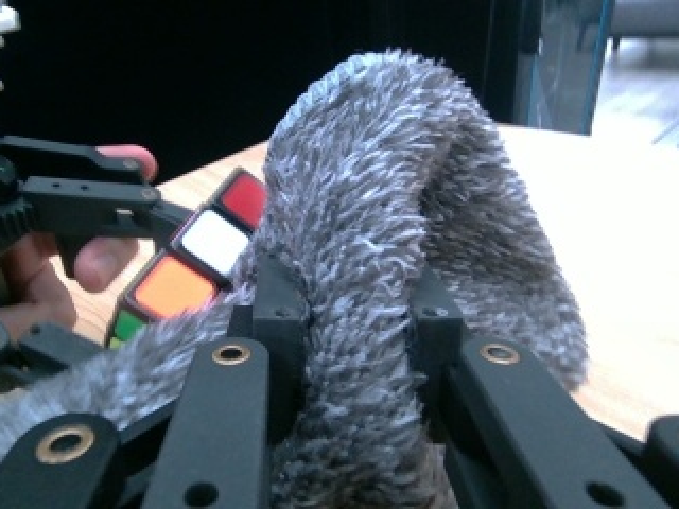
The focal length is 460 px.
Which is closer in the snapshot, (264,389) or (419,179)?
(264,389)

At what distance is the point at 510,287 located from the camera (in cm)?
12.7

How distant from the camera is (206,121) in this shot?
1.15 meters

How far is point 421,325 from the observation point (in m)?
0.08

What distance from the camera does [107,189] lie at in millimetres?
168

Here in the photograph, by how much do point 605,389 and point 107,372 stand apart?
0.718 ft

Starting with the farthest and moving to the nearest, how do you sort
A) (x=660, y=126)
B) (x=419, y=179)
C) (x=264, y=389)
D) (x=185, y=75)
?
(x=660, y=126)
(x=185, y=75)
(x=419, y=179)
(x=264, y=389)

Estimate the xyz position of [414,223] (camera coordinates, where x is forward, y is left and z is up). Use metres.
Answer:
(0.085, -0.013, 0.006)

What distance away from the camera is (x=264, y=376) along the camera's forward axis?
63mm

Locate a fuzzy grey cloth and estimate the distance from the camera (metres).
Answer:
[404, 202], 0.085 metres

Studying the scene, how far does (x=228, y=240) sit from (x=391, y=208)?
79 mm

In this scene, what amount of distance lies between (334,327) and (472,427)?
0.03 meters

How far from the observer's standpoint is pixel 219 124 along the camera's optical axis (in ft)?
3.88

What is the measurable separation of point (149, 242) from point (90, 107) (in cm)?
71.4

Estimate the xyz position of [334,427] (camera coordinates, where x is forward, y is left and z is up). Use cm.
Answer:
(7.3, 0.1, -2.7)

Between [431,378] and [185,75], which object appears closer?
[431,378]

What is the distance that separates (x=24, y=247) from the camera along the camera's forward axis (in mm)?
184

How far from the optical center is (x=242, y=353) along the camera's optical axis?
0.225ft
